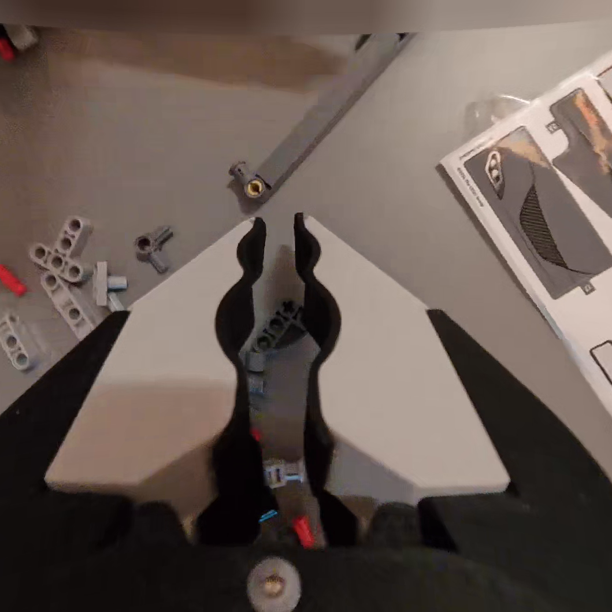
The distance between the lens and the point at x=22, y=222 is 0.180m.
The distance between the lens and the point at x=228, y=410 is 0.075m.
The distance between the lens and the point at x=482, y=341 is 0.171m.
